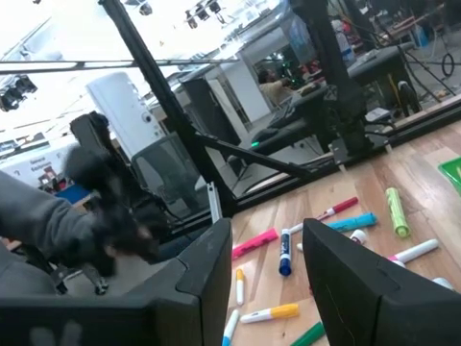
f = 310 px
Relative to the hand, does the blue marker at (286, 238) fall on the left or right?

right

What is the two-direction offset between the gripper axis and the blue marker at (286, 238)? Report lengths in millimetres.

right: 72 millimeters, then down: 232 millimeters

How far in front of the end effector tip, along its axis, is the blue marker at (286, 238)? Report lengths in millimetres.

365 millimeters

